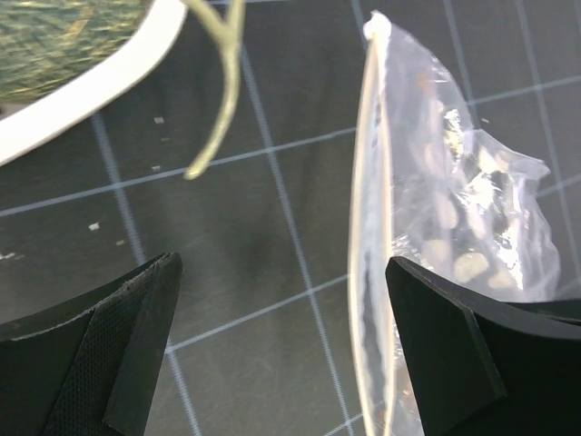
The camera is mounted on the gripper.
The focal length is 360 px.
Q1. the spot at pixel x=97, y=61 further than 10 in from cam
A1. No.

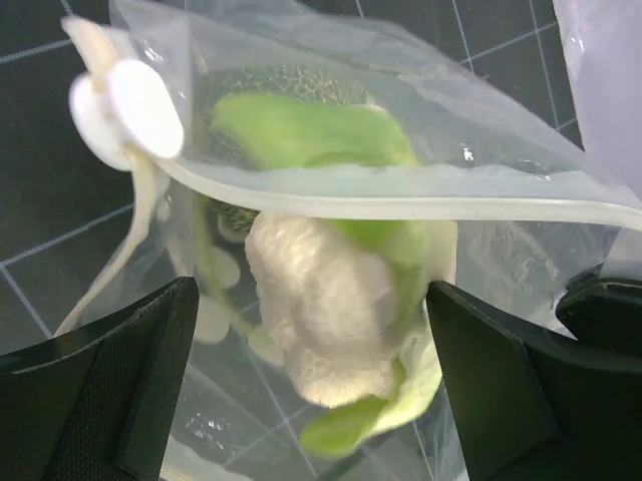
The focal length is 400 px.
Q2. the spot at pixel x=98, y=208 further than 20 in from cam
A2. No.

